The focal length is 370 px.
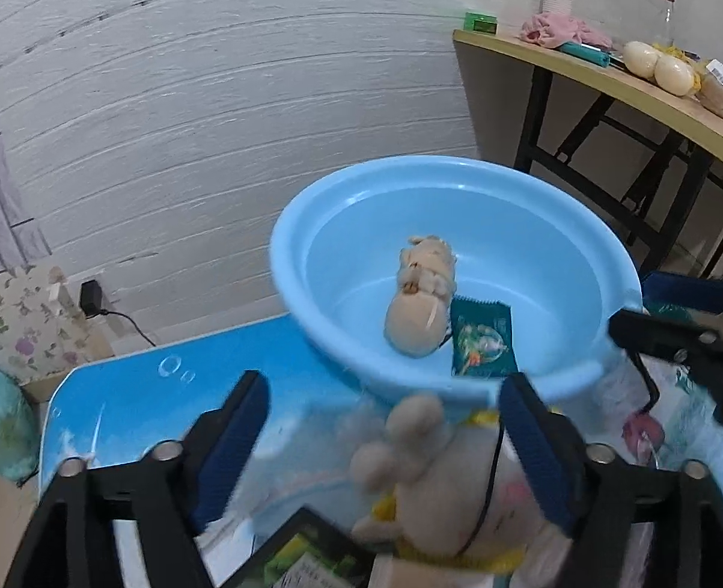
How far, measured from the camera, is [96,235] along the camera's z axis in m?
0.59

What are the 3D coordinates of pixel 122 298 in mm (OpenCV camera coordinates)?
(-538, 16, 705)

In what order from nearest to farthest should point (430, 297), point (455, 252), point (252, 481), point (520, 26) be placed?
1. point (252, 481)
2. point (430, 297)
3. point (455, 252)
4. point (520, 26)

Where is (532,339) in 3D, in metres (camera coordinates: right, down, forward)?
(0.141, 0.039, 0.281)

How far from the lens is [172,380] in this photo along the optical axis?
0.866ft

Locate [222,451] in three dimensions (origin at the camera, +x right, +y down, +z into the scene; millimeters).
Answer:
(-33, 38, 78)

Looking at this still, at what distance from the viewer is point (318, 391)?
26.0 cm

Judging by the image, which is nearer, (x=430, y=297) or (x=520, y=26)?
(x=430, y=297)

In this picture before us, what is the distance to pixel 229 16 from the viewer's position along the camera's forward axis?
1.444 ft

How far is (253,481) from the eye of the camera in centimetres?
20.9

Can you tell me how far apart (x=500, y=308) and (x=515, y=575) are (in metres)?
0.21

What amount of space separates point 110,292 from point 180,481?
2.637 feet

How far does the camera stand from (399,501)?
0.528 feet

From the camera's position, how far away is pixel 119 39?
1.265 feet

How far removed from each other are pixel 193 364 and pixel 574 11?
105.0 cm

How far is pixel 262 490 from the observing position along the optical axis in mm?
205

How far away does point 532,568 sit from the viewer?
0.491 ft

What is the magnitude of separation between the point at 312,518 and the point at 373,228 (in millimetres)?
238

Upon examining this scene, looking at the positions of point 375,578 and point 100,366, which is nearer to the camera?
point 375,578

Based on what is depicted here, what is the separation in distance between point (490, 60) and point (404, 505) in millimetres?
822

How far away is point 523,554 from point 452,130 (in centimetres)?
79.1

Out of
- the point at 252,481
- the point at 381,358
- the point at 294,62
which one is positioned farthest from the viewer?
the point at 294,62

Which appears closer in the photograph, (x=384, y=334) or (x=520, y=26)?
(x=384, y=334)
